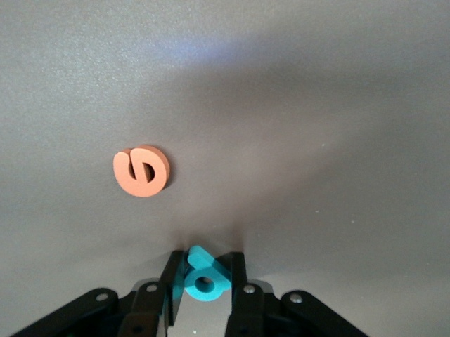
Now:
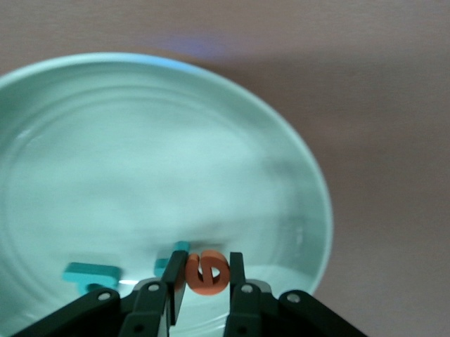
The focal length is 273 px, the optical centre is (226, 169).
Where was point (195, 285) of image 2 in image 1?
moved
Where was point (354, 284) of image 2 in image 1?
out of view
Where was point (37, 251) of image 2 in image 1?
out of view
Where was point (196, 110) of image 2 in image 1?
out of view
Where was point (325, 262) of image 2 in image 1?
out of view
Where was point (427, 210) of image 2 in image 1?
out of view
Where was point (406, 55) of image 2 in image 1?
out of view
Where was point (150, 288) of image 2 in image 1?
on the gripper
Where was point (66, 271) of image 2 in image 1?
out of view
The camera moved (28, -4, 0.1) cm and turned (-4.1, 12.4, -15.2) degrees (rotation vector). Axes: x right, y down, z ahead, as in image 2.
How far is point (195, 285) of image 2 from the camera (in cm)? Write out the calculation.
Same point in image 1: it moved, so can't triangulate
Estimated depth: about 14.4 cm
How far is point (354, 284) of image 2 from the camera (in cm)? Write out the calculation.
Same point in image 1: out of view, so can't triangulate
Estimated depth: about 19.6 cm
